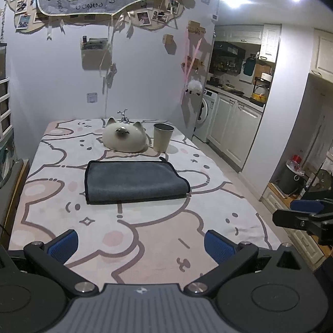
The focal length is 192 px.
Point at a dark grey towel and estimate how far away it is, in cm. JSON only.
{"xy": [134, 182], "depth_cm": 56.3}
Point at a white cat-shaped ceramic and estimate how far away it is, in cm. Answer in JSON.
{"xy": [125, 137], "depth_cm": 69.8}
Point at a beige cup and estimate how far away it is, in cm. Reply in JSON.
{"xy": [162, 137], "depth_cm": 72.5}
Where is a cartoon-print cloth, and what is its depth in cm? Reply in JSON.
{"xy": [147, 238], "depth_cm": 42.6}
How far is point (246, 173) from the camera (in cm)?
204.8
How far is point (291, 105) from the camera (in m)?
1.268
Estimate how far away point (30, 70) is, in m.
0.736
